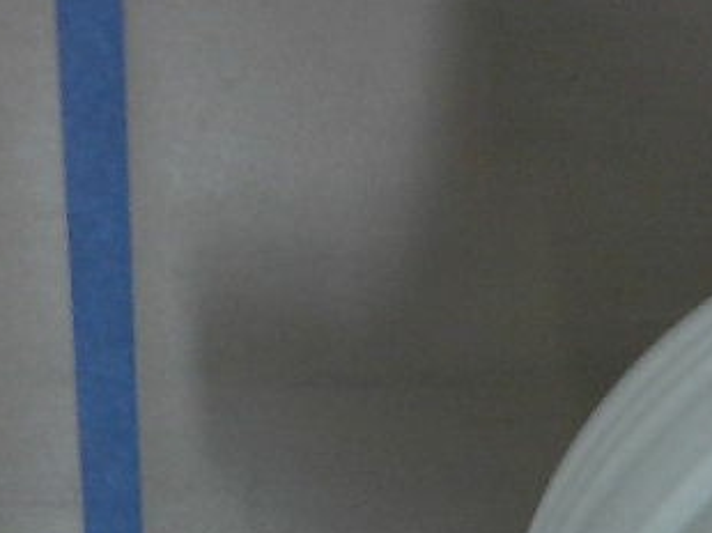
Input: How far is pixel (609, 164) from where the picture was taken?
Output: 16.9 centimeters
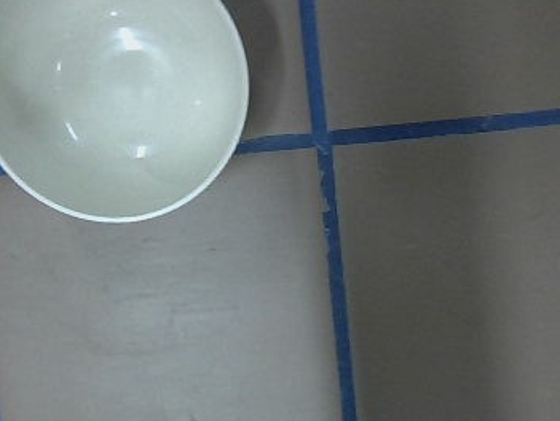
Input: How far is pixel (227, 329) from where the picture was taken?
Output: 46.4 centimeters
